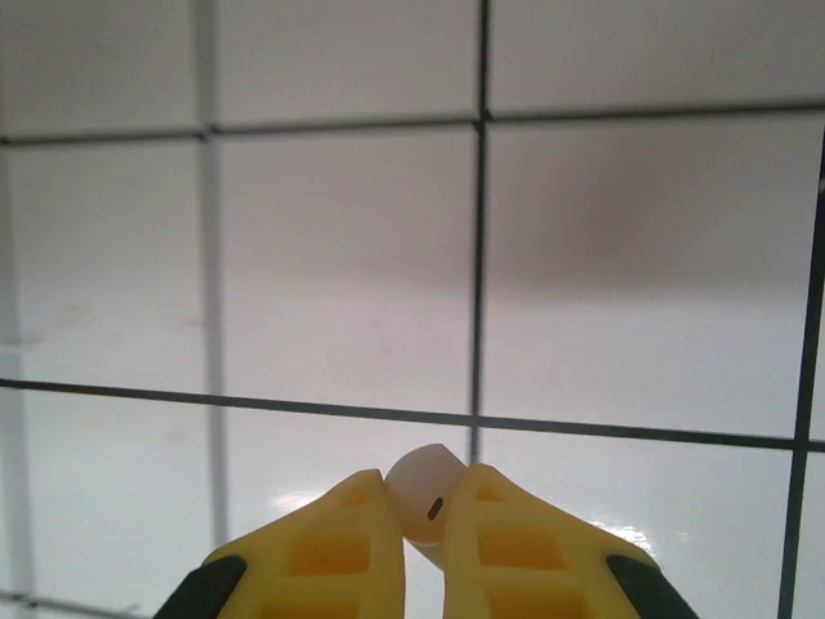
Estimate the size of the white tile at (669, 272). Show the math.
True span ≈ 9.5 cm
Edges: (488, 266), (807, 277)
Span in the image = √((807 − 488)² + (277 − 266)²) = 319 px
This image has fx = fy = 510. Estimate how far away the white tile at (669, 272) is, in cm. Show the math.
Distance = focal length × true span / span in the image = 510 × 9.5 / 319 = 15.2 cm
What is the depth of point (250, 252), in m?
0.187
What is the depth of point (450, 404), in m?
0.177
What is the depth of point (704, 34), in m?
0.149
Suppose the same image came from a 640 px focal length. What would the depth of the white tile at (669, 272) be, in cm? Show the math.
Distance = focal length × true span / span in the image = 640 × 9.5 / 319 = 19.1 cm
